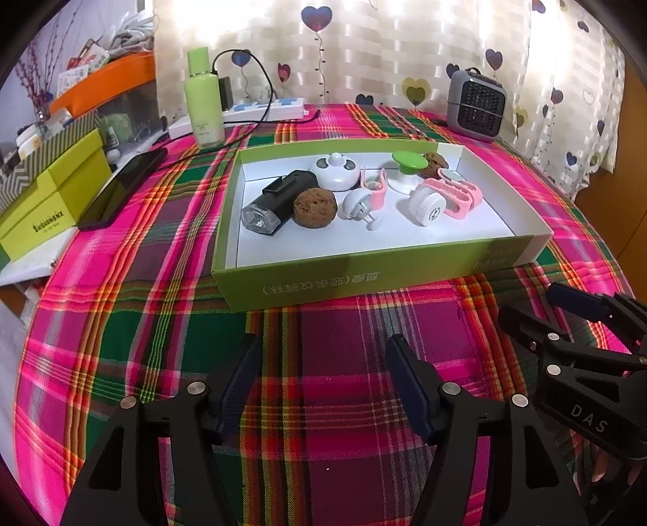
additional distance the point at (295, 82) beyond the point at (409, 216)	0.226 m
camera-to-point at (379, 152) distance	0.217 m
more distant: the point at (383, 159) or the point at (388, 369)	The point at (383, 159)
